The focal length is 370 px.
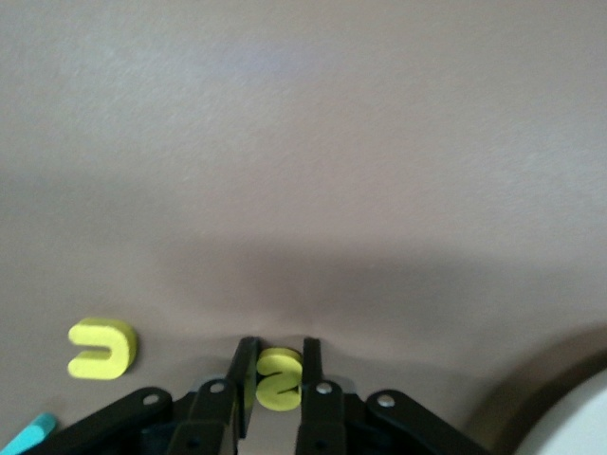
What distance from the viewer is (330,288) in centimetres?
15.8

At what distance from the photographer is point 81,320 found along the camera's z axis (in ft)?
0.500

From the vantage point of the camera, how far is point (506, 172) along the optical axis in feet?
0.511

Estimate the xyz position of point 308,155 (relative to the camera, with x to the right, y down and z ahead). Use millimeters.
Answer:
(1, -30, 151)

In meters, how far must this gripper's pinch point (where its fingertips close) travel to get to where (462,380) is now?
0.082

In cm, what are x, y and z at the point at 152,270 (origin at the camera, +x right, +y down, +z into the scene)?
(-6.4, 1.7, 15.3)

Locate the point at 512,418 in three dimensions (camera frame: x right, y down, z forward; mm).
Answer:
(96, 88, 168)

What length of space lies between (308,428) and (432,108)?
5.02 inches

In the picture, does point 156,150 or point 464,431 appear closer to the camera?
point 156,150

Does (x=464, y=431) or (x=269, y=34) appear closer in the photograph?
(x=269, y=34)

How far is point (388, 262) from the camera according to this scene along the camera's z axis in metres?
0.158

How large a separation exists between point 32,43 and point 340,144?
0.414 ft

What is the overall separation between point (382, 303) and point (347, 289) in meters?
0.017

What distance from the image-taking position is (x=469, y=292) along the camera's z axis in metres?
0.161

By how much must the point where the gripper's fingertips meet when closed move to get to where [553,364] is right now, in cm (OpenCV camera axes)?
(12.4, 0.2, 0.3)

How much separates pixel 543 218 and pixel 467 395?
8.7cm

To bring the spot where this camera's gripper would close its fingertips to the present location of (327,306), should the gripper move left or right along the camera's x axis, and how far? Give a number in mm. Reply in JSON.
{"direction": "right", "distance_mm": 20}

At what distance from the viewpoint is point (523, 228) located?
0.159m

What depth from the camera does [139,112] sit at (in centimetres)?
14.6

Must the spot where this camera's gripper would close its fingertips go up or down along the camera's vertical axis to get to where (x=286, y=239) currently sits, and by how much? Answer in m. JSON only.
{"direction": "up", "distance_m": 0.055}

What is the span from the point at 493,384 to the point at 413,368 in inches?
1.52

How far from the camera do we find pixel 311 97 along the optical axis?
148mm

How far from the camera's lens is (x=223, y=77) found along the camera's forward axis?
14.6 cm

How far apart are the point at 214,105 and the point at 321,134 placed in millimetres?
44
